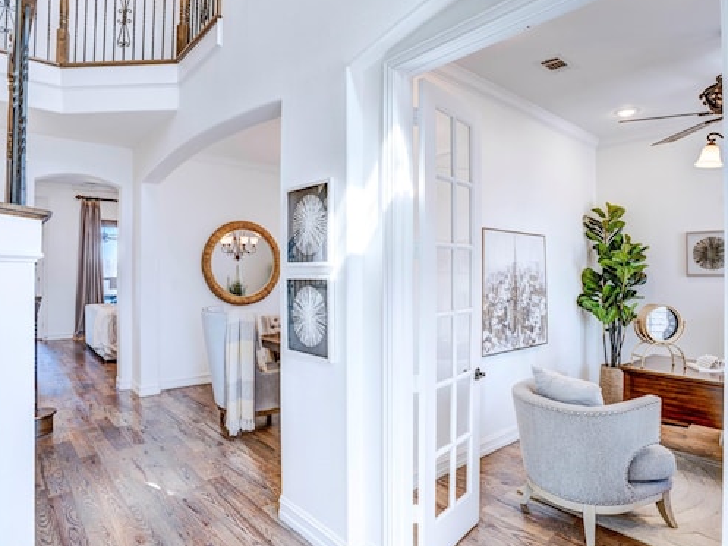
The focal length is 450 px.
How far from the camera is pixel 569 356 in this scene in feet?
15.0

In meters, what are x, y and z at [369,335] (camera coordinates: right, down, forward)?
(0.03, 0.31, 2.21)

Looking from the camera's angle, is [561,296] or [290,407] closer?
[290,407]

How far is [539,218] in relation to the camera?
165 inches

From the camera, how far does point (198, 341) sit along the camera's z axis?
230 inches

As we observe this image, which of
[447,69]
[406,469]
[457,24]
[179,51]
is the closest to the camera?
[457,24]

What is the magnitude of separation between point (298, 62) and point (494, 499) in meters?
2.93

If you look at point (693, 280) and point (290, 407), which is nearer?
point (290, 407)

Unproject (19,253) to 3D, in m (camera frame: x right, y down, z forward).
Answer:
(-1.19, -0.07, 1.60)

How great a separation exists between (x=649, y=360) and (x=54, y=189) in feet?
34.1

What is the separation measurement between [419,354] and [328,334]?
0.47 meters

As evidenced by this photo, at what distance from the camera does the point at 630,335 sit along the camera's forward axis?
4.84 metres

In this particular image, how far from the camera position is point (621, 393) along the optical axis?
13.6 feet

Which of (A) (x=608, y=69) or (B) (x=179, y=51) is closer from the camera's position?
(A) (x=608, y=69)

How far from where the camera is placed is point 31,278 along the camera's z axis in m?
1.70

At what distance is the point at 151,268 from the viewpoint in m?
5.35

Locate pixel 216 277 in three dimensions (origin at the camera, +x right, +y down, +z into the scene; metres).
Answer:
(-1.93, 0.05, 6.01)

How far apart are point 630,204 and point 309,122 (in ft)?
13.0

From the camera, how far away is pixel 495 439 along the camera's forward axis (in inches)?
147

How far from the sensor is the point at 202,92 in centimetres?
369

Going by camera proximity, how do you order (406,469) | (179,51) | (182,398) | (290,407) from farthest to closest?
(182,398)
(179,51)
(290,407)
(406,469)

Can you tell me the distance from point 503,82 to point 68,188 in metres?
9.06

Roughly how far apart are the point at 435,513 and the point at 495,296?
1879 millimetres
